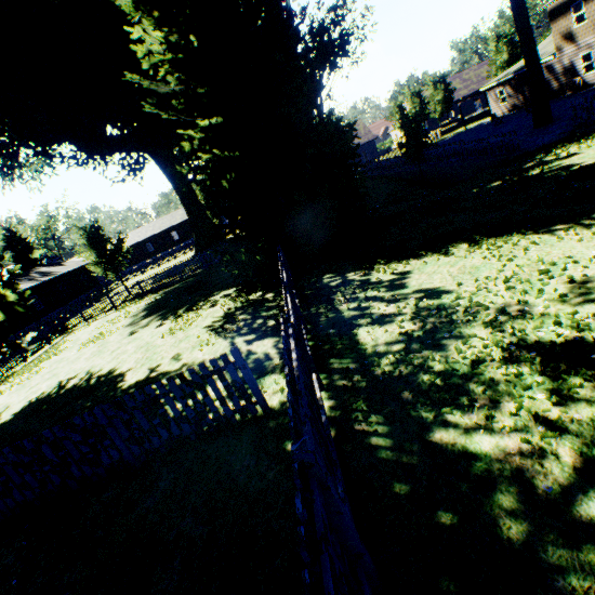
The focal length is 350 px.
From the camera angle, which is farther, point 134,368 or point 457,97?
point 457,97

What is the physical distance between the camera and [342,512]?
8.99 feet

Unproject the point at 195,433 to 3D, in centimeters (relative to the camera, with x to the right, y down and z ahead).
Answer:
(-184, 241, 624)

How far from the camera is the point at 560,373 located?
4281mm

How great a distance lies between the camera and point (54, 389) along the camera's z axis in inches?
504

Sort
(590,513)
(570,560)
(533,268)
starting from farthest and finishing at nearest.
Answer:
1. (533,268)
2. (590,513)
3. (570,560)

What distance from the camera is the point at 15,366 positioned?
20.2m

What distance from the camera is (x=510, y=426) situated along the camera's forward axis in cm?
386

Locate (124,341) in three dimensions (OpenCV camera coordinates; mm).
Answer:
(-7688, 1918, 15186)

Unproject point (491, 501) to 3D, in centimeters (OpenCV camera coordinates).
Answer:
(176, 185, 334)

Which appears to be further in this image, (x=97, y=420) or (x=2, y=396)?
(x=2, y=396)

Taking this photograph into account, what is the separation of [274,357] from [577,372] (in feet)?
17.1

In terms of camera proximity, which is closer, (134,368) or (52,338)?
(134,368)

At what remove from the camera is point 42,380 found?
49.3ft

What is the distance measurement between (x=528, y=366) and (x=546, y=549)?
2.20 meters

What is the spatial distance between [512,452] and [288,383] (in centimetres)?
238

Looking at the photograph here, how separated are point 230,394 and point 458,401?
3388 millimetres

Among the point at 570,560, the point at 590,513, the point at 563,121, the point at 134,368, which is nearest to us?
the point at 570,560

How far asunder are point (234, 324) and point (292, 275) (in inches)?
127

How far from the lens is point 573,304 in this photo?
528cm

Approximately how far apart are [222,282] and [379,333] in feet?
41.1

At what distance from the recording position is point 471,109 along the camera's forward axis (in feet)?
204

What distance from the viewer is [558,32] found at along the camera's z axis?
27.2 metres
